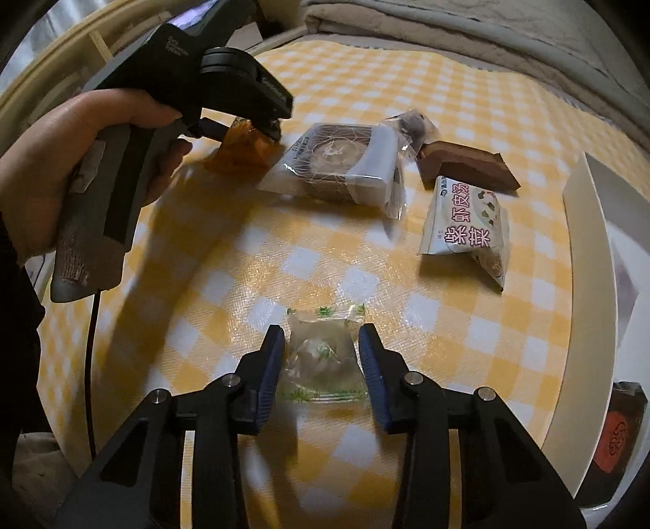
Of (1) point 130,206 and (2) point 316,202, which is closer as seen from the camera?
(1) point 130,206

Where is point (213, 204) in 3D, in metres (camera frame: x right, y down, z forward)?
(-0.086, -0.052, 0.187)

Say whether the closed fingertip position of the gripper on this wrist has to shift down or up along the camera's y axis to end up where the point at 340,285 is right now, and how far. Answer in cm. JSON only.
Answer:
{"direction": "up", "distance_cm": 2.8}

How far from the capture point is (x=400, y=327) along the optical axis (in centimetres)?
12.4

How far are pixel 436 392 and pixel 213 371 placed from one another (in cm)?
11.8

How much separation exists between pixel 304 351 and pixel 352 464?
0.209ft

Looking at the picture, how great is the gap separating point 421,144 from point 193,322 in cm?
21.4

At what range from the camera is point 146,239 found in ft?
0.614

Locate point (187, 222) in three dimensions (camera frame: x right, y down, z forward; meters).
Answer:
(-0.108, -0.038, 0.184)

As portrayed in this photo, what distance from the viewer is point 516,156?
0.537 ft

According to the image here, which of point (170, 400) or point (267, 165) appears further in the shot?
point (267, 165)

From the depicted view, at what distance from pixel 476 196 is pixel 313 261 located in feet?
0.349

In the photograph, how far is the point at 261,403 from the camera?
0.072 metres

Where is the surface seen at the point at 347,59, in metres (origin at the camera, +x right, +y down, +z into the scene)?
(0.046, -0.349, 0.311)

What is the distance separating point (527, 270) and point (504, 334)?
4.7cm

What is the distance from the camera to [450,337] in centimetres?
11.7

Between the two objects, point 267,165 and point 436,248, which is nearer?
point 436,248

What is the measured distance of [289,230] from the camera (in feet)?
0.532

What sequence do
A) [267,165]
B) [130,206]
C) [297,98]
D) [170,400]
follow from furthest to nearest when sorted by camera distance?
1. [297,98]
2. [267,165]
3. [130,206]
4. [170,400]

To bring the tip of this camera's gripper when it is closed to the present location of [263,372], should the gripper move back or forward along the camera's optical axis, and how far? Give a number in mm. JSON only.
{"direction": "back", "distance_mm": 47}

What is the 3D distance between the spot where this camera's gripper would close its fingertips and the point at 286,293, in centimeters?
3.3

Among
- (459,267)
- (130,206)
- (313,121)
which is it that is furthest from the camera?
(313,121)

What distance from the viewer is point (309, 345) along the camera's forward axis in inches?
4.68

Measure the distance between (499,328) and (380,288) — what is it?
0.074 metres

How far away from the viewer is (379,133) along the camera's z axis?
15.3 cm

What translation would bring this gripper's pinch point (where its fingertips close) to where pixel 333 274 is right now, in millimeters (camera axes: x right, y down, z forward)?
(6, -34, 15)

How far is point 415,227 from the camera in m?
0.150
